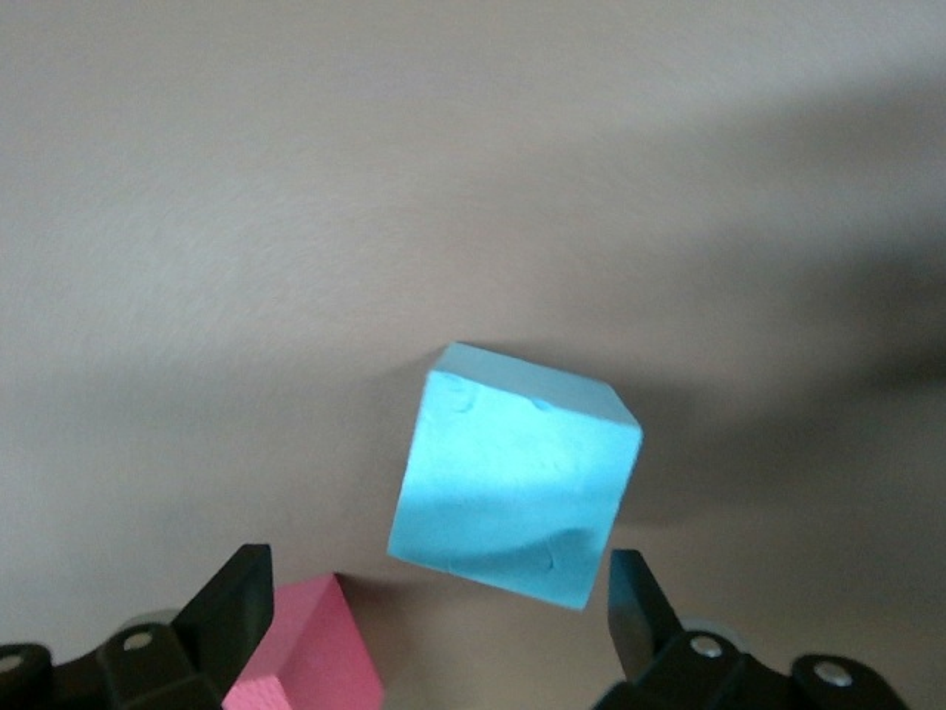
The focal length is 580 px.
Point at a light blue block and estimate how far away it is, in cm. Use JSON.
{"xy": [523, 450], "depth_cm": 15.6}
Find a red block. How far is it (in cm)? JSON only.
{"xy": [311, 664], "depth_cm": 20.0}
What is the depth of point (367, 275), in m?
0.213
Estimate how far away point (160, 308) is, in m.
0.222
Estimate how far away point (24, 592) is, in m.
0.251
